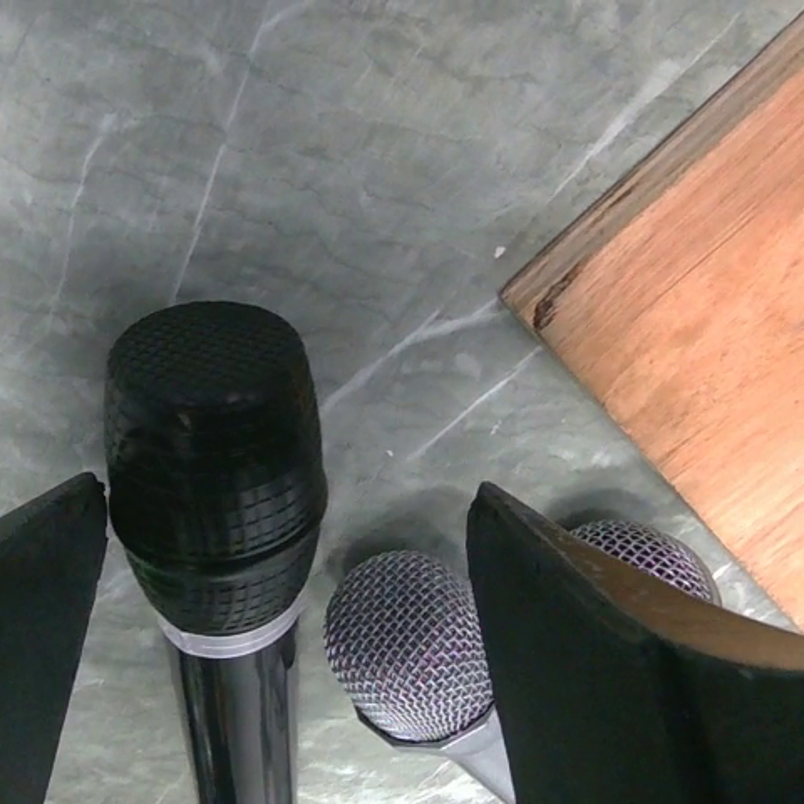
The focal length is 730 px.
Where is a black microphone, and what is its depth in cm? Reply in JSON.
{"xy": [216, 478], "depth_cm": 12.8}
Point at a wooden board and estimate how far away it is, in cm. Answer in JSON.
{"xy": [739, 297], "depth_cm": 17.1}
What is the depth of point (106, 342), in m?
0.15
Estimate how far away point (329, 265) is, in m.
0.16
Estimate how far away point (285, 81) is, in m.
0.13
